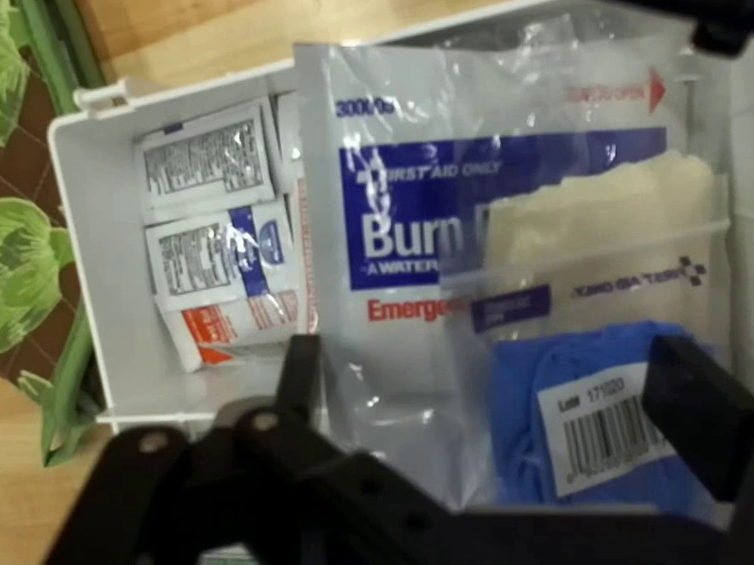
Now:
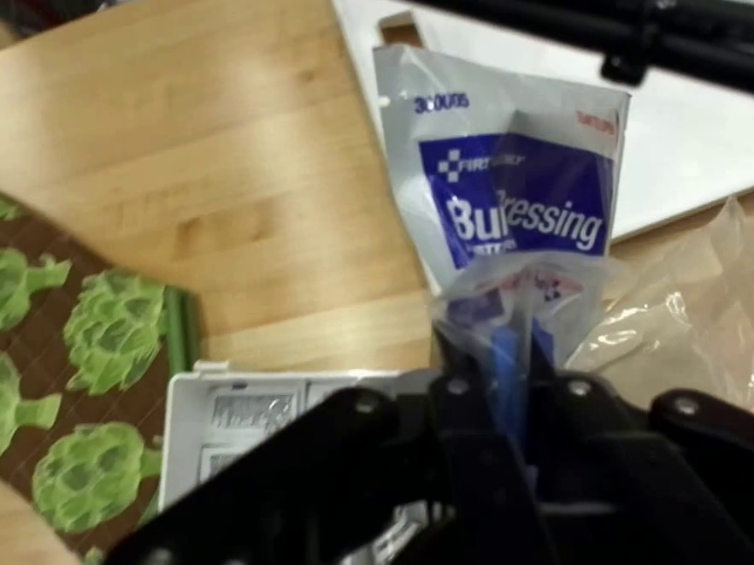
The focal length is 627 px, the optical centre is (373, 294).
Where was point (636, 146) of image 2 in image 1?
out of view
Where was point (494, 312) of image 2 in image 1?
moved
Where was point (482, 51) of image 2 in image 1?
out of view
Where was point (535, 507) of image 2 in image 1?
on the gripper
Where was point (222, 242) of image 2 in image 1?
out of view
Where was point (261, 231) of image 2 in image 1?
out of view
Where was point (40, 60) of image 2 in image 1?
out of view
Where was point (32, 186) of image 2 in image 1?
out of view
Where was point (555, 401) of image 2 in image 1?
on the gripper
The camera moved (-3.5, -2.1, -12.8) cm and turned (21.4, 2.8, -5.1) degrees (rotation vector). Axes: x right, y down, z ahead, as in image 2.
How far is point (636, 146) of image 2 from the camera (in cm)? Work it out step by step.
Match in image 1: out of view, so can't triangulate
Estimated depth ≈ 33.9 cm
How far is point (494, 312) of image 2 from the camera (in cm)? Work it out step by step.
Match in image 1: it moved, so can't triangulate
Estimated depth ≈ 15.1 cm
